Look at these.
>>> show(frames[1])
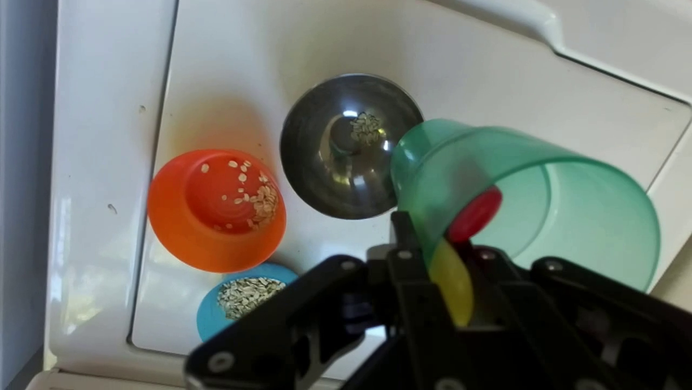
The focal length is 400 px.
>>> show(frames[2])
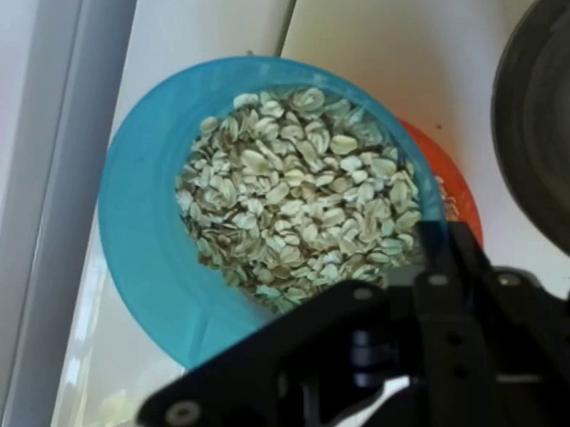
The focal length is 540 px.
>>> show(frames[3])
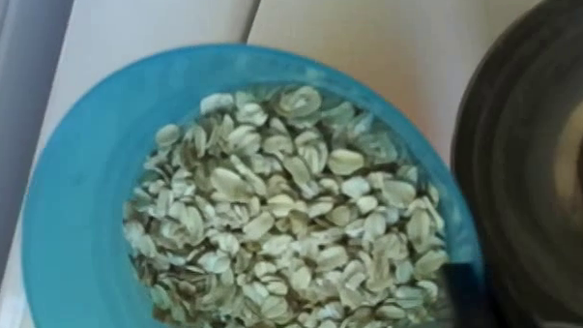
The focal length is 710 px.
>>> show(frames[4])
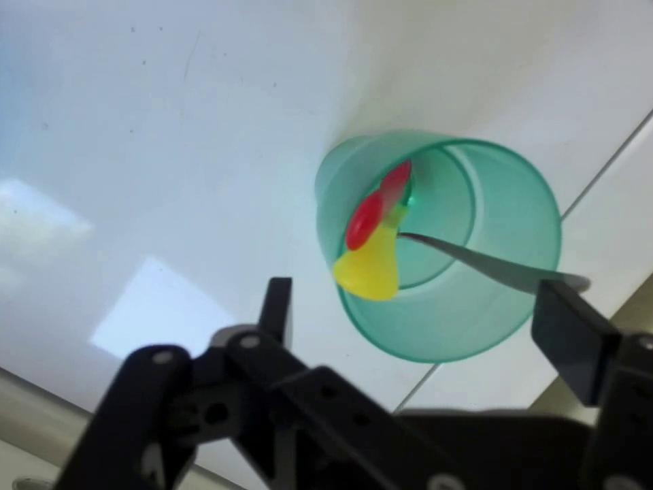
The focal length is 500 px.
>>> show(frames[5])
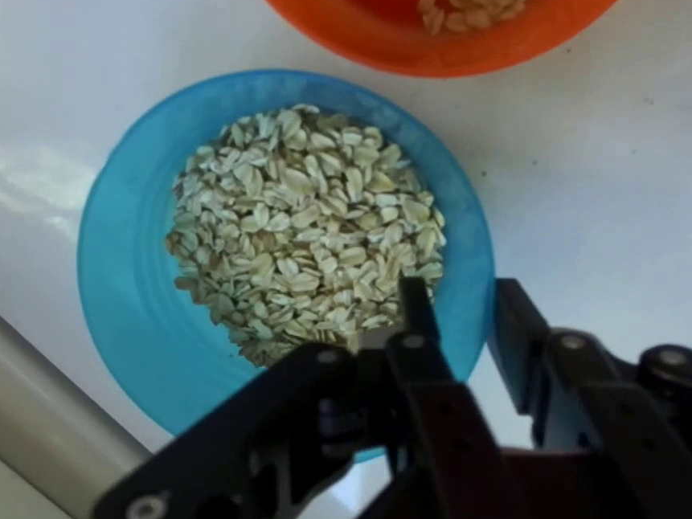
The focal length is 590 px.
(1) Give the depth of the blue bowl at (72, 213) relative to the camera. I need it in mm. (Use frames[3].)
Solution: It's roughly 193mm from the lens.
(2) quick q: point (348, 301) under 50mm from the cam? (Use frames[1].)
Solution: no
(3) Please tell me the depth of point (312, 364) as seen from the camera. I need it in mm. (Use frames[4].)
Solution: Around 349mm.
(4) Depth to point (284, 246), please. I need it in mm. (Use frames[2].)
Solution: Its depth is about 201mm.
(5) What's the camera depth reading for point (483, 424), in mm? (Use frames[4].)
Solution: It's 94mm away.
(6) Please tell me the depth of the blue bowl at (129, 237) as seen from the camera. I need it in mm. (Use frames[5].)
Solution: I'd say 186mm.
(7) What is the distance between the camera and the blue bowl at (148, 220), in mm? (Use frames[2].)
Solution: Somewhere near 204mm.
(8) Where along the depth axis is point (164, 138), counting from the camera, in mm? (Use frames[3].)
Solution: It's about 195mm away.
